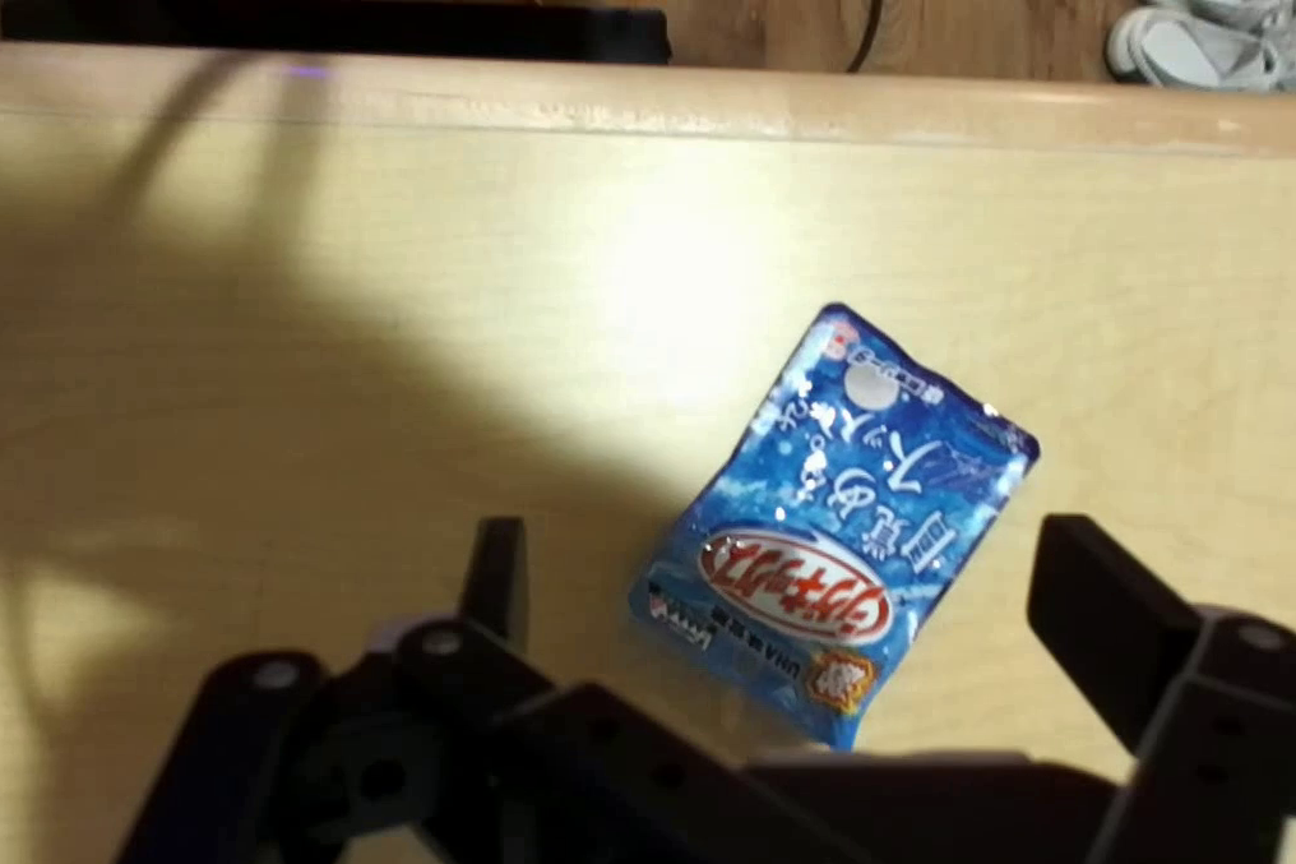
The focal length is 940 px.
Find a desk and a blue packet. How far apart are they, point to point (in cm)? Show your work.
Desk: at (1231, 357), depth ≈ 31.6 cm
Blue packet: at (836, 536), depth ≈ 30.5 cm
Offset in the image plane ≈ 14.9 cm
Depth offset = 31.6 − 30.5 = 1.1 cm
Distance = √(offset in the image plane² + depth offset²) = √(14.9² + 1.1²) = 14.9 cm
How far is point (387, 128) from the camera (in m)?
0.30
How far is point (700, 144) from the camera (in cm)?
30.1
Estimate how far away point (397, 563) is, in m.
0.30
